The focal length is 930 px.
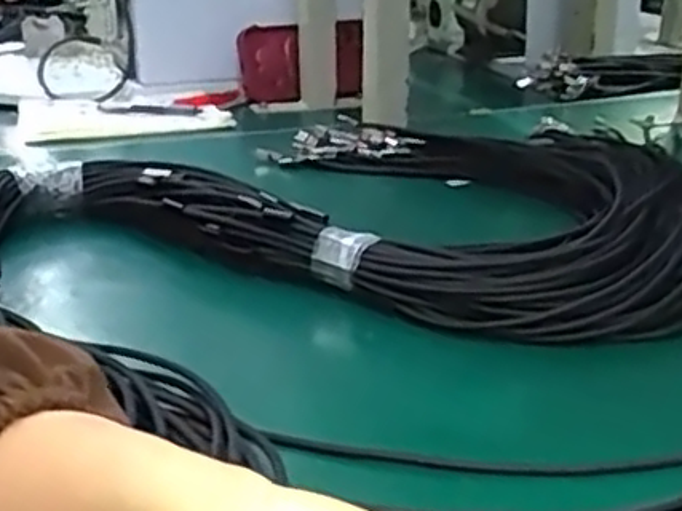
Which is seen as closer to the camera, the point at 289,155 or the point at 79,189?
the point at 79,189

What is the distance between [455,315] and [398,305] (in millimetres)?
32

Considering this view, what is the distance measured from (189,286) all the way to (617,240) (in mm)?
259

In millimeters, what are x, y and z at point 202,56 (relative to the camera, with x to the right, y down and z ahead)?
(-163, -233, 1091)

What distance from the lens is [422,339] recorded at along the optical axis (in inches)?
19.44

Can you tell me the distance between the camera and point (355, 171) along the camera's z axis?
0.751 m

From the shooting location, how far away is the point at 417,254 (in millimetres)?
506

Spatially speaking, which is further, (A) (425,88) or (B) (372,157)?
(A) (425,88)

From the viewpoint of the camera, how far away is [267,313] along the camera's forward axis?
55.1 centimetres

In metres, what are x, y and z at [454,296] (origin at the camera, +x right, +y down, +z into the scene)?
(0.060, 0.022, 0.492)

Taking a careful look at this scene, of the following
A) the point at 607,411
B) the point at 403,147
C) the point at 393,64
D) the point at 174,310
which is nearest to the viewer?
the point at 607,411

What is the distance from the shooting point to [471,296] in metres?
0.489

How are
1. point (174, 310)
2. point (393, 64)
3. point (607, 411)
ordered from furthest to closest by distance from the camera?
point (393, 64) → point (174, 310) → point (607, 411)

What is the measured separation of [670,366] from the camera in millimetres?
475

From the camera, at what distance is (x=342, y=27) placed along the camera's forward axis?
100.7 cm

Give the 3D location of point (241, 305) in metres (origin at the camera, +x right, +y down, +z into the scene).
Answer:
(-0.060, 0.030, 0.560)

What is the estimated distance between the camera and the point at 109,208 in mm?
616

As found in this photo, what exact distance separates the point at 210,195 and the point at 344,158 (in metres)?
0.205

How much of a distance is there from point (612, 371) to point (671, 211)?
0.447ft

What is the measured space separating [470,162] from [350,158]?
0.101 metres

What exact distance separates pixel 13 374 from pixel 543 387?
301mm

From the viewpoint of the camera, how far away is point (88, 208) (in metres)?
0.627

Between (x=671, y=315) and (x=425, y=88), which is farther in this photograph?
(x=425, y=88)
